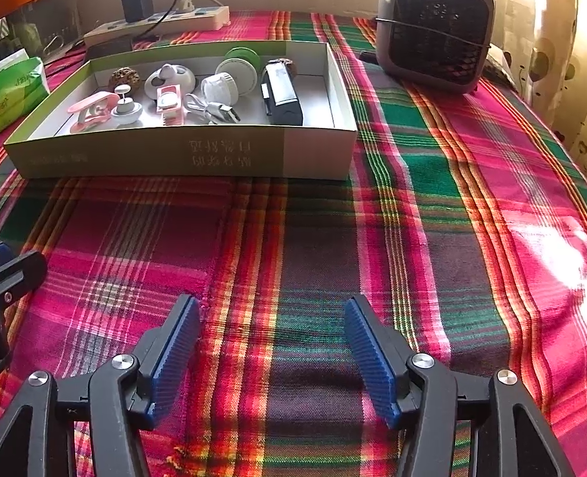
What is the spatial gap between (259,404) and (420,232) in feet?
0.38

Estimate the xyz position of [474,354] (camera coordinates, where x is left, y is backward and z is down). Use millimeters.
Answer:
(-83, -114, 53)

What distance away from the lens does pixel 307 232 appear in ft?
0.50

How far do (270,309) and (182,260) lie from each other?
0.159 ft

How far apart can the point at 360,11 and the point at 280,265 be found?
570 mm

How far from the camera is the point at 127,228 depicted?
146 millimetres

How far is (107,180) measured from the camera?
16.6 centimetres

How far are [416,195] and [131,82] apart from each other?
0.24 m

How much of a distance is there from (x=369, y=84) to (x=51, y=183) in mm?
285

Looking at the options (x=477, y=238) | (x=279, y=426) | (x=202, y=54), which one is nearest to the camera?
(x=279, y=426)

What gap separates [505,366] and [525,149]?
0.723ft

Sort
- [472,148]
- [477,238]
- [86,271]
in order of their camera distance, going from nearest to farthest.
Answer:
[86,271], [477,238], [472,148]

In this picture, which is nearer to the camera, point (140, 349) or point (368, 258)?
point (140, 349)

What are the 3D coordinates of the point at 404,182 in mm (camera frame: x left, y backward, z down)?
(-68, -174, -33)

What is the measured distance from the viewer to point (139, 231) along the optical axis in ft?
0.48

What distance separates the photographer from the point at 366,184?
0.566ft

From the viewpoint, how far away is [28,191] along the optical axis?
0.16 meters

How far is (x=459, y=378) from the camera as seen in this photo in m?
0.07

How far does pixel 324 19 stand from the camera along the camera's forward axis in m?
0.43

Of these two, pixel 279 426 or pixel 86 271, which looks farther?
pixel 86 271

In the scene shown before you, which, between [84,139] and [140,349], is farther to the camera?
[84,139]

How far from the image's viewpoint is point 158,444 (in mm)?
88

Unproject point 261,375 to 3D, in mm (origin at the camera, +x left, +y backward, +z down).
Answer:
(12, -110, 53)
